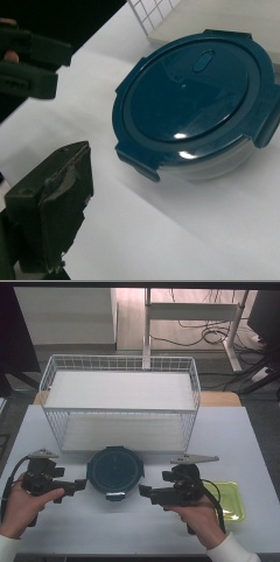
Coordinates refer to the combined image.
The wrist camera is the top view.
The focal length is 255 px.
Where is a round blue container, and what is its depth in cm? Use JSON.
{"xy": [195, 111], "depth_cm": 20.2}
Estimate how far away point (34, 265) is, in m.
0.066
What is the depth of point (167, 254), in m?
0.221
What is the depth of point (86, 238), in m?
0.258
